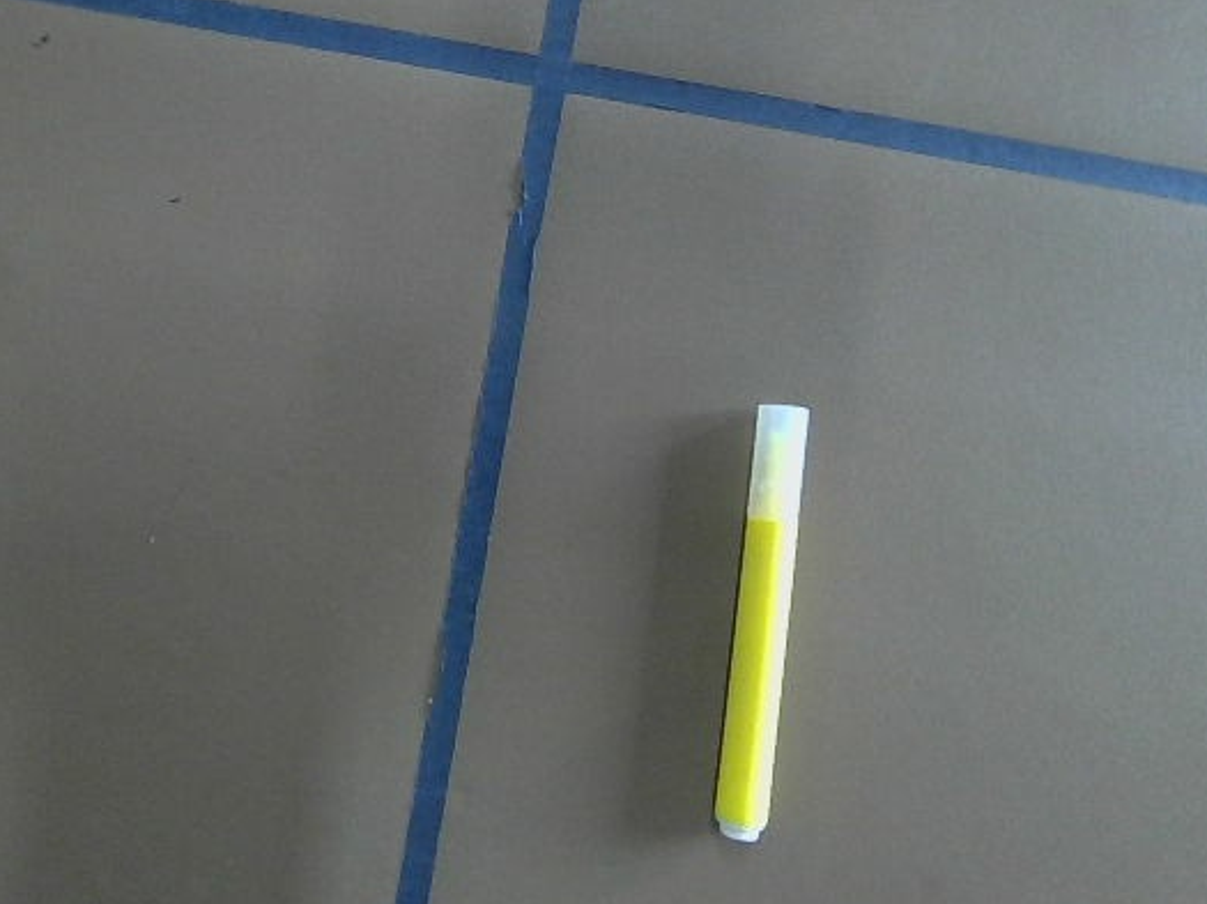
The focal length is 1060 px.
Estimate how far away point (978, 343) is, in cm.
34.2
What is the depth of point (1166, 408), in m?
0.344
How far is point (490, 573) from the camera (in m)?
0.334
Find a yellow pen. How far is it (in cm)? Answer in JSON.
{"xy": [773, 502], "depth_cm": 32.7}
